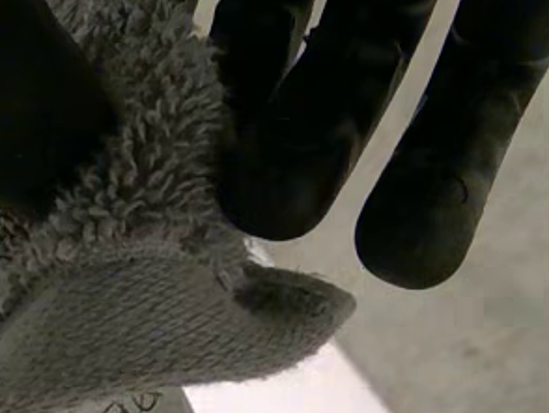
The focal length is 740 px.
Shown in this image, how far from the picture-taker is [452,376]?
0.730m

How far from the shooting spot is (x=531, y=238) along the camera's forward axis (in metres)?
0.687

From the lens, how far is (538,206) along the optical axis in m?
0.682

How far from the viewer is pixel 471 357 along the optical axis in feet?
2.366

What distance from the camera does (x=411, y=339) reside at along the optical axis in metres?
0.744

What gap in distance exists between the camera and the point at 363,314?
76.4 centimetres

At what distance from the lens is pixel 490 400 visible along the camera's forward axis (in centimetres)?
71.7

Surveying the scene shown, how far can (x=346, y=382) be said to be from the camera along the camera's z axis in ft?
2.429

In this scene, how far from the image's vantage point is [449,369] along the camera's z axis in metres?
0.731
